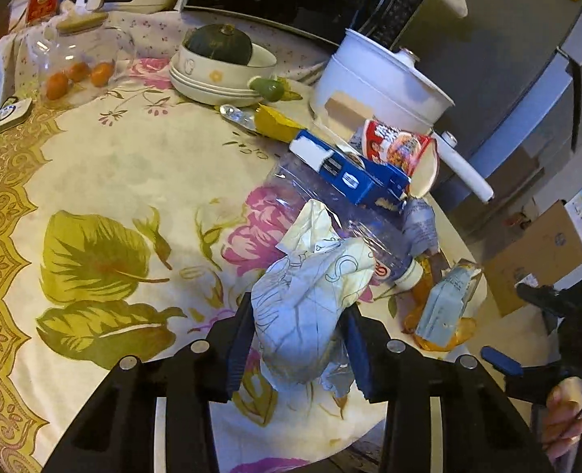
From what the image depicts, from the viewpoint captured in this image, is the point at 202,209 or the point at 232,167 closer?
the point at 202,209

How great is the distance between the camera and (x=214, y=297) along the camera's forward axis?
0.568 ft

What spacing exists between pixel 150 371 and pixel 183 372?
0.69 inches

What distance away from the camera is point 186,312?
0.519 feet

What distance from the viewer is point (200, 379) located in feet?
0.21

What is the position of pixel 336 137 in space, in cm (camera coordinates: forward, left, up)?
(25.1, -4.9, 10.6)

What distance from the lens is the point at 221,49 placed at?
9.81 inches

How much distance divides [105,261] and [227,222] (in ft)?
0.37

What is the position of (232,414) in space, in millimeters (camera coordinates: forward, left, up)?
(130, 39, -117)

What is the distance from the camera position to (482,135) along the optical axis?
0.41 meters

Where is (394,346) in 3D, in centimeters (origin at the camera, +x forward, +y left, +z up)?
(7.4, -3.5, -3.8)

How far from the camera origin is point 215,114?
0.985 ft

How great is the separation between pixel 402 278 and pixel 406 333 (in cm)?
5.9

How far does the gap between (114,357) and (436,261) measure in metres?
0.32

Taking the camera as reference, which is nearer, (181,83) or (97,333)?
(97,333)

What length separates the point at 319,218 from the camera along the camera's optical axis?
0.13 metres

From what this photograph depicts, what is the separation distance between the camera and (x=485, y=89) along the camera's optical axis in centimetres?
37.0

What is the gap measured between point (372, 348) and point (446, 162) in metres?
0.47

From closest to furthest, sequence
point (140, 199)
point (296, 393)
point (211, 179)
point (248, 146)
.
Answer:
point (296, 393), point (140, 199), point (211, 179), point (248, 146)

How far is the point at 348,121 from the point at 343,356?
321 mm

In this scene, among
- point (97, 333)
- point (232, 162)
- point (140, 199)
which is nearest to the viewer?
point (97, 333)

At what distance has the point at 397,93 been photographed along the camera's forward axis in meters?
0.29

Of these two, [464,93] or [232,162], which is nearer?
[232,162]
